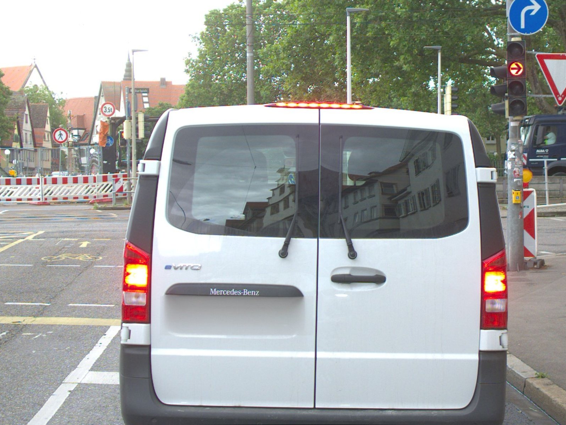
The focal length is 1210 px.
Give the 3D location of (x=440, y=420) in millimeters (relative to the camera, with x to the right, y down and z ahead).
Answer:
(709, 930, 5464)

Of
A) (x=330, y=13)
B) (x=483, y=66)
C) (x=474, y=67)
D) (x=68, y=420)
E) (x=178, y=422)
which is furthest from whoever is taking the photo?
(x=474, y=67)

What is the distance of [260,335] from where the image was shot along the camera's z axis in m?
5.41

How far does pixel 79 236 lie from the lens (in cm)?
2494

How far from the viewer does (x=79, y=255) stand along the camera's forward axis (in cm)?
1992

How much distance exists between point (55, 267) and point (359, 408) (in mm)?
12992

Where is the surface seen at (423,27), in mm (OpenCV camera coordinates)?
(4909, -6411, 42239)

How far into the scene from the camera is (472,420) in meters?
5.46

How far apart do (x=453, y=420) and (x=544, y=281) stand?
11.1 metres

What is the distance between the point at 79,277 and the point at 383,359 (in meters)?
11.4

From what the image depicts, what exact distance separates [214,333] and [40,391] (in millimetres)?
3427

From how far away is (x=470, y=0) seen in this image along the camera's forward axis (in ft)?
143

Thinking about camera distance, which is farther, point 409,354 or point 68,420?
point 68,420

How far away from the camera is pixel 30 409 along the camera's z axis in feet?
26.3

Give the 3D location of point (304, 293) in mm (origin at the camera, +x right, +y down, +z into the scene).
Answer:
(96, 358, 5444)

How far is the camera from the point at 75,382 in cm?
888

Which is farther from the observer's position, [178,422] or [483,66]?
[483,66]

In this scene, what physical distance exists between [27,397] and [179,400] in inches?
126

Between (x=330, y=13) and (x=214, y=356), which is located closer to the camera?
(x=214, y=356)

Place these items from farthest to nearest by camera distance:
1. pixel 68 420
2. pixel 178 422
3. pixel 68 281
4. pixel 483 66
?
pixel 483 66, pixel 68 281, pixel 68 420, pixel 178 422

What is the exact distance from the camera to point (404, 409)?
5444 mm

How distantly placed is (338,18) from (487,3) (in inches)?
337

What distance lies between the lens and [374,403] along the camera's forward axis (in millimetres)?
5481
